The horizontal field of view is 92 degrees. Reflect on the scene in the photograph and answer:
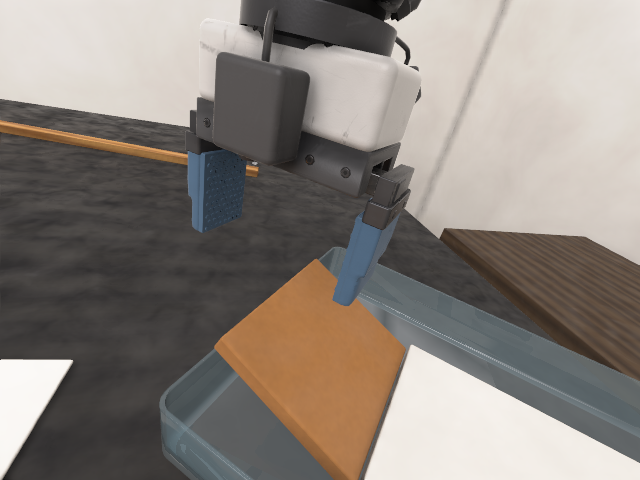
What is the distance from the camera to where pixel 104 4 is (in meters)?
1.061

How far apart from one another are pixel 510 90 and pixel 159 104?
4.966 feet

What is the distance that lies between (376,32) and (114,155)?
683 mm

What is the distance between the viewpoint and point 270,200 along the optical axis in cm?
60.4

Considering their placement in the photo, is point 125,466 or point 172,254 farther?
point 172,254

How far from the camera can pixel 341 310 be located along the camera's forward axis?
0.968ft

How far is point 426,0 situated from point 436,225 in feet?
3.534

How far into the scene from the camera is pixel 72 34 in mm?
1077

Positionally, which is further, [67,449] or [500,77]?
[500,77]

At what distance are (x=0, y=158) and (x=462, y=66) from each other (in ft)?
5.753

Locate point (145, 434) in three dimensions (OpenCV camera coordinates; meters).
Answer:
(-0.121, 0.135, 0.215)

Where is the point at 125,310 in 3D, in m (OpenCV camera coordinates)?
(-0.190, 0.069, 0.303)

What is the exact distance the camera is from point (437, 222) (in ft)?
5.882

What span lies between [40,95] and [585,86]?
197.8cm

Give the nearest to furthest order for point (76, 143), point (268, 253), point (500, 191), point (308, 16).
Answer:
point (308, 16)
point (268, 253)
point (76, 143)
point (500, 191)

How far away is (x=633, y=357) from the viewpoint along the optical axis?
515mm

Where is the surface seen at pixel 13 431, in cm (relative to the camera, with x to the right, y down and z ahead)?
(-19.6, 12.2, 19.8)

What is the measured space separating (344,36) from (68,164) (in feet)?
2.085

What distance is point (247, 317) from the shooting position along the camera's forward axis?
0.233m

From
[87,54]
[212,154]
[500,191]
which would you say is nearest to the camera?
[212,154]

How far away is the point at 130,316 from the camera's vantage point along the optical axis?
29.8 centimetres

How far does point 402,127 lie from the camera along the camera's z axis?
0.152 metres

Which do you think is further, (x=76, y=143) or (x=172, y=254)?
(x=76, y=143)
